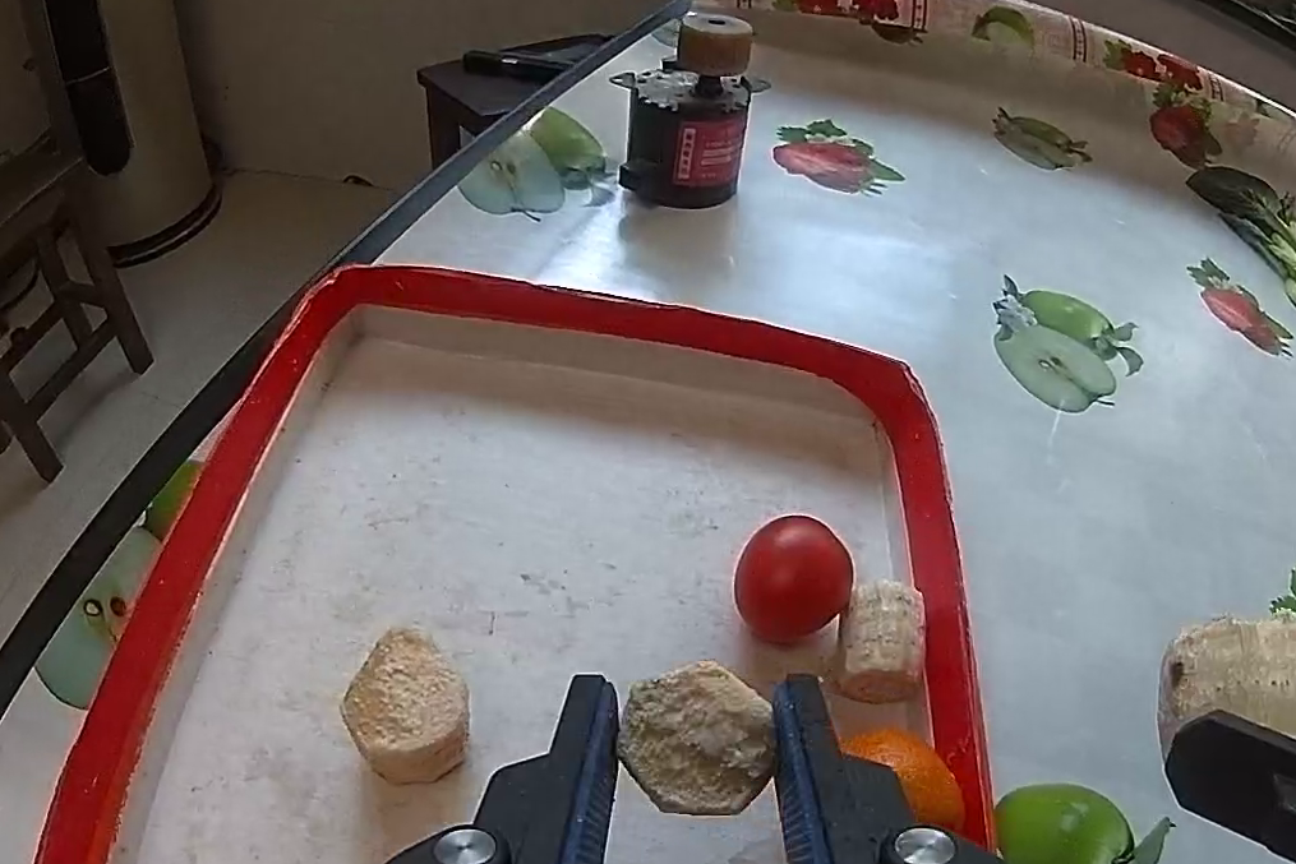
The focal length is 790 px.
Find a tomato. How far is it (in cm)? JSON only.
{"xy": [791, 587], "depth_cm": 20.3}
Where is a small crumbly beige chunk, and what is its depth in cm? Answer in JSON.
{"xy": [699, 726], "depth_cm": 11.6}
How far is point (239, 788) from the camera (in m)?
0.16
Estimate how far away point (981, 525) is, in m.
0.26
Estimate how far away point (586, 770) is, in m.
0.10
